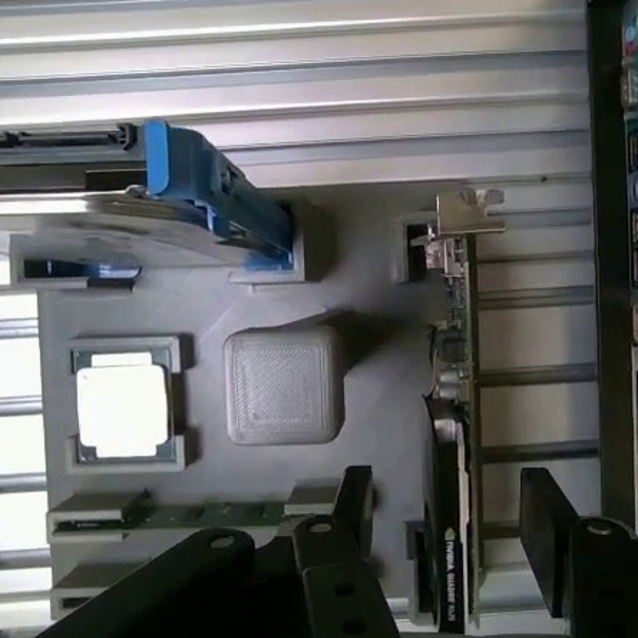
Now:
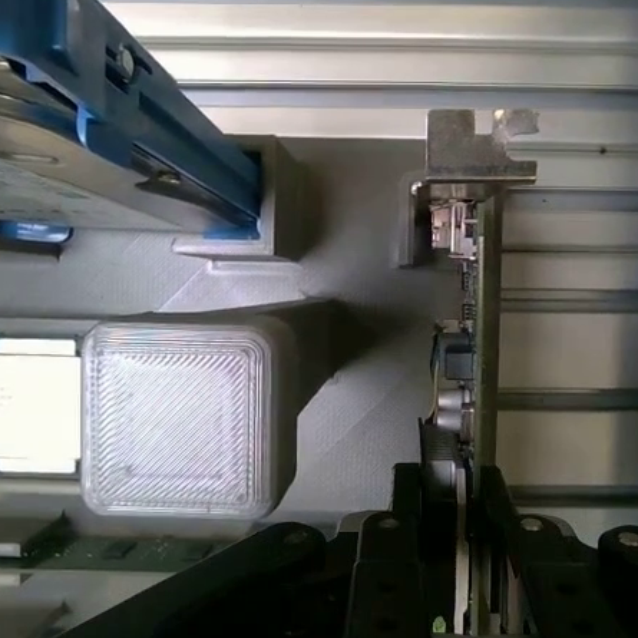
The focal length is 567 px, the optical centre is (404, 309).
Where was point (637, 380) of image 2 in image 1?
[581, 356]
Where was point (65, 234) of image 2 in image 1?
[136, 271]
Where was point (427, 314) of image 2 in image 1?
[420, 317]
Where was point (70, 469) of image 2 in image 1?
[152, 452]
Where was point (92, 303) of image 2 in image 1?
[159, 323]
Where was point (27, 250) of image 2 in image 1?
[111, 285]
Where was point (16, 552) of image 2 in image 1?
[118, 516]
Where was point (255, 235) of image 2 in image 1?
[288, 266]
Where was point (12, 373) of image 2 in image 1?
[105, 381]
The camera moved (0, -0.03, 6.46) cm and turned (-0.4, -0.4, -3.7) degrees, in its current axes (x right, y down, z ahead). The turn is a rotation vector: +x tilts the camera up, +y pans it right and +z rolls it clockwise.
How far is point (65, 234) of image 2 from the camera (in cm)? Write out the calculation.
Match in image 1: (136, 271)
Lens distortion: small
With the camera's turn undone = (136, 271) rotated by (0.4, 0.4, 3.7) degrees = (144, 250)
Shift in x = 144 - 65 = 79 px
Pixels from centre = 144 - 404 = -260 px
Depth = (focal length · move right - pixels from centre · move ahead) / shift = (567 · 0 - (-260) · 6.46) / 79 = (0 - (-1679.6)) / 79 = 1679.6 / 79 = 21.3 cm
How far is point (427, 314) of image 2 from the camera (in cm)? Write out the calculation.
Match in image 1: (420, 317)
Lens distortion: small
With the camera's turn undone = (420, 317) rotated by (0.4, 0.4, 3.7) degrees = (424, 314)
Shift in x = 424 - 427 = -3 px, too small to triangulate
Depth ≈ 21.8 cm
